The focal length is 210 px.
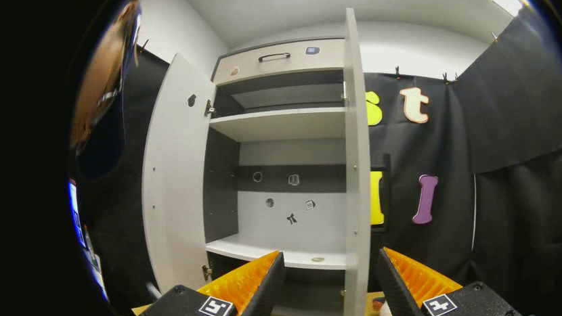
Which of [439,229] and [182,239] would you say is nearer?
[182,239]

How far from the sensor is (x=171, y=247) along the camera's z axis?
427mm

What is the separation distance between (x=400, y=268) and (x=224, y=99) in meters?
0.778

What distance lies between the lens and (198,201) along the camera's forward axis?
0.585 m

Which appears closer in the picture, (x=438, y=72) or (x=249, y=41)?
(x=438, y=72)

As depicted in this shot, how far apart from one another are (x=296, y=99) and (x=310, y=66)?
0.237 metres

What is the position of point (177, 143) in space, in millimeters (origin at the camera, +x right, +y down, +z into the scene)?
(-294, -54, 509)

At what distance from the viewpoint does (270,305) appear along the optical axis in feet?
0.302

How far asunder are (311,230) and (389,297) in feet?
2.183

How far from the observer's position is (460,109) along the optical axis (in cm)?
82.5

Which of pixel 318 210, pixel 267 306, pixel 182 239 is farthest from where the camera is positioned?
pixel 318 210

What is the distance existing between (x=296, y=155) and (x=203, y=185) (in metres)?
0.368

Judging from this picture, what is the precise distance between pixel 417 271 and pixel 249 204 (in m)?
0.769

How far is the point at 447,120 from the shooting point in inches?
33.68

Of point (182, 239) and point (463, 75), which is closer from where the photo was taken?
point (182, 239)

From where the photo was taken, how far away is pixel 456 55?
0.920 meters

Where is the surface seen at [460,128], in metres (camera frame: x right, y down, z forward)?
(0.985, -0.239, 0.810)

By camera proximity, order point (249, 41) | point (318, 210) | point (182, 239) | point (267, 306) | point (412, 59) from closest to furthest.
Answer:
point (267, 306)
point (182, 239)
point (318, 210)
point (412, 59)
point (249, 41)

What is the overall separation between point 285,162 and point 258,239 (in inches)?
13.88

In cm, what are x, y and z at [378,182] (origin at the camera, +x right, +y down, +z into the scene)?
(46.7, 12.7, 90.2)

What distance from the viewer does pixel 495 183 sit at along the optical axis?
55.1 centimetres

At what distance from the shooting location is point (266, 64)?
615mm

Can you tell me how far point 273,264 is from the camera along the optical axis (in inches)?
4.88
